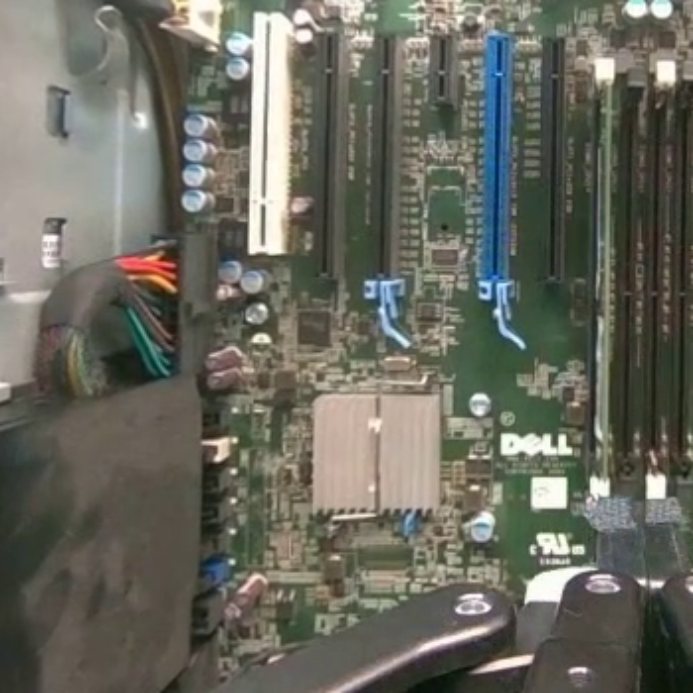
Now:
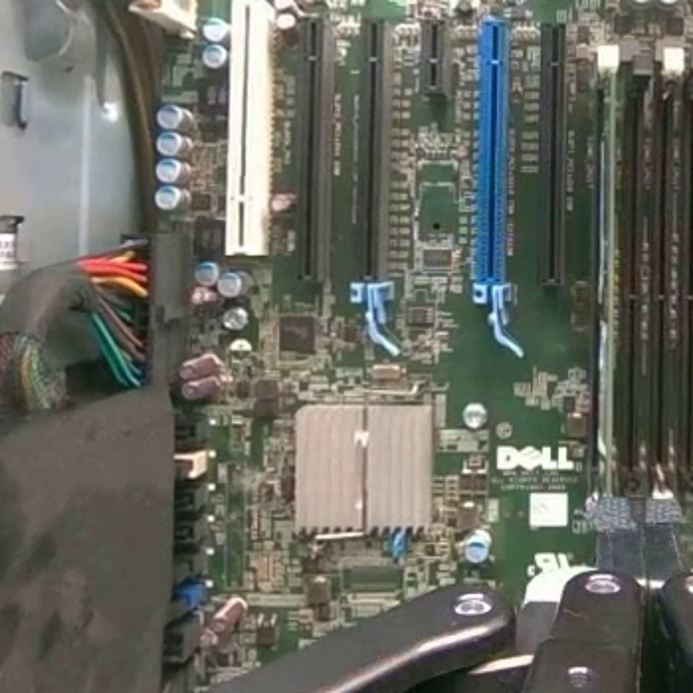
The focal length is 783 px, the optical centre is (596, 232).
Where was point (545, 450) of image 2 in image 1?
[546, 437]
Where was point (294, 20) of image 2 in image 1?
[311, 35]
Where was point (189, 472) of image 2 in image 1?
[213, 456]
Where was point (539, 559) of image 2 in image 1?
[540, 538]
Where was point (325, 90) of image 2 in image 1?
[341, 99]
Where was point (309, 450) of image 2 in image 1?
[326, 437]
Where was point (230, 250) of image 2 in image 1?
[252, 250]
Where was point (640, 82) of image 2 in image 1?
[635, 92]
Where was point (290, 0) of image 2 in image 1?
[307, 16]
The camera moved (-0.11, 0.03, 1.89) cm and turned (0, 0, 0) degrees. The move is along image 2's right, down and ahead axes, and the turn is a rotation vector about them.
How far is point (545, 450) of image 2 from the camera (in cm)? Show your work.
Match in image 1: (546, 437)
Lens distortion: small
Corrected for the turn = (546, 437) rotated by (0, 0, 0) degrees = (546, 437)
Disparity in y = 437 - 450 = -13 px
Pixels from centre = 437 - 232 = 205 px
Depth = (focal length * move down - pixels from centre * move ahead) / disparity = (783 * 0.03 - 205 * 1.89) / (-13) = (23.49 - 387.45) / (-13) = -363.96 / (-13) = 28.0 cm
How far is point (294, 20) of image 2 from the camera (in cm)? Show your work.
Match in image 1: (311, 35)
Lens distortion: small
Corrected for the turn = (311, 35) rotated by (0, 0, 0) degrees = (311, 35)
Disparity in x = 311 - 294 = 17 px
Pixels from centre = 311 - 596 = -285 px
Depth = (focal length * move right - pixels from centre * move ahead) / disparity = (783 * (-0.11) - (-285) * 1.89) / 17 = (-86.13 - (-538.65)) / 17 = 452.52 / 17 = 26.6 cm
